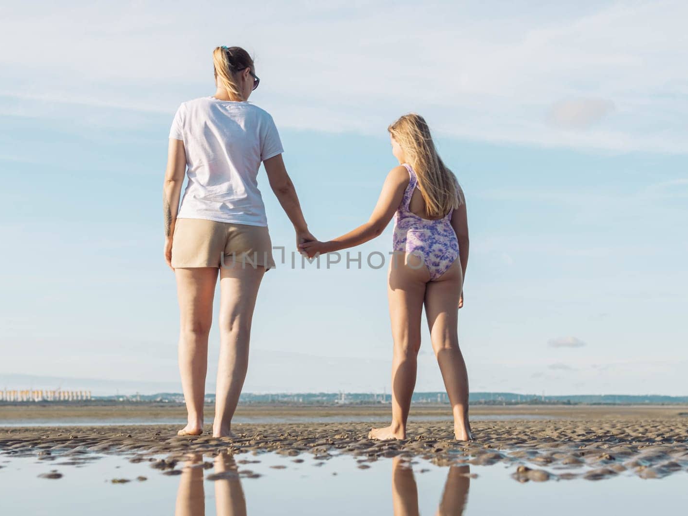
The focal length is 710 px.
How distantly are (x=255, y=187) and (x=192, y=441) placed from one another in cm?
181

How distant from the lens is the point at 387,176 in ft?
17.7

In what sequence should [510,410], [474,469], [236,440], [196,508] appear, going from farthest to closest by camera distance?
[510,410] → [236,440] → [474,469] → [196,508]

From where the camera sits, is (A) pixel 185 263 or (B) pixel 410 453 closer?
(B) pixel 410 453

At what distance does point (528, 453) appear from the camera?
13.3ft

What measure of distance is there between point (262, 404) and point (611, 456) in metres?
63.3

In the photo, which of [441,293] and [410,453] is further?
[441,293]

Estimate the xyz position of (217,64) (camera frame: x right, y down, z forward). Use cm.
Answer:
(-94, -144, 531)

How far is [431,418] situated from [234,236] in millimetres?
16903

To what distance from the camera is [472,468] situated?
11.4ft

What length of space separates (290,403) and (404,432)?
223 feet

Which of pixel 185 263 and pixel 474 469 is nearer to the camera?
pixel 474 469

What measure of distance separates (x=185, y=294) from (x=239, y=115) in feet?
4.41

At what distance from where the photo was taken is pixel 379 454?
13.2 feet

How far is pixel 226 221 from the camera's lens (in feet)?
16.2

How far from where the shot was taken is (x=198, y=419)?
4.94 m

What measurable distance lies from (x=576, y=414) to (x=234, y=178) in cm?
3230

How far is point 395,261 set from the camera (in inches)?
211

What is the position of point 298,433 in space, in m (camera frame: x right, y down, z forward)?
(-0.41, 1.58, 6.43)

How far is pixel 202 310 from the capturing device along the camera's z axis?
5.09 metres

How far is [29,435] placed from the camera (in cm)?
554

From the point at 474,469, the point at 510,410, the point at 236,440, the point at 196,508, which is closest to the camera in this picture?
the point at 196,508

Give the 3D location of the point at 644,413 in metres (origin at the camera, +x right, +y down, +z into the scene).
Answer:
(15.67, 8.11, 37.53)
